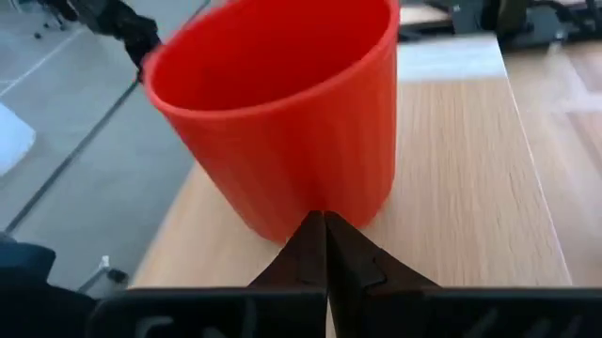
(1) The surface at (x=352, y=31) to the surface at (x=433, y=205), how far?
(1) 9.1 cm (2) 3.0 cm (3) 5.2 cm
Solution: (1) 9.1 cm
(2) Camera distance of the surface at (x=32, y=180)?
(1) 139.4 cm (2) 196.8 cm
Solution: (2) 196.8 cm
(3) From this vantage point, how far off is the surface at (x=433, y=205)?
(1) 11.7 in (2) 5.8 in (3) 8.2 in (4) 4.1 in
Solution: (2) 5.8 in
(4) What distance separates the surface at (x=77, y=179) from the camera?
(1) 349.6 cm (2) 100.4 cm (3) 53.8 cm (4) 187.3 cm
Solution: (4) 187.3 cm
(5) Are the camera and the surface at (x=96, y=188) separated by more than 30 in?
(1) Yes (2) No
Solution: (1) Yes
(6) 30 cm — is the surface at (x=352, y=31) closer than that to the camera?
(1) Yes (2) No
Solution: (1) Yes
